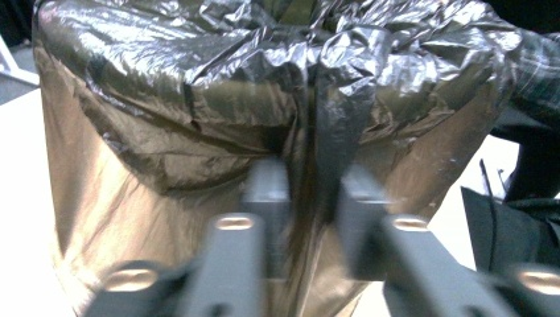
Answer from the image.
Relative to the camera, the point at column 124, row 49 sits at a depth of 0.093 meters.
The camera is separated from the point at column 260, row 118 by 0.087 meters.
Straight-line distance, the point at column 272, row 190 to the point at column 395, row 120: 0.045 meters.
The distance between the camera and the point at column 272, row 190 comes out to 0.080 meters.
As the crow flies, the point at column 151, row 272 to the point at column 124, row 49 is 0.073 meters.
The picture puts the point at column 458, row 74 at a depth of 0.094 meters.
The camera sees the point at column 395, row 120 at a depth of 0.090 meters.
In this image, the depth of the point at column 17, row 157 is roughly 0.321 meters.
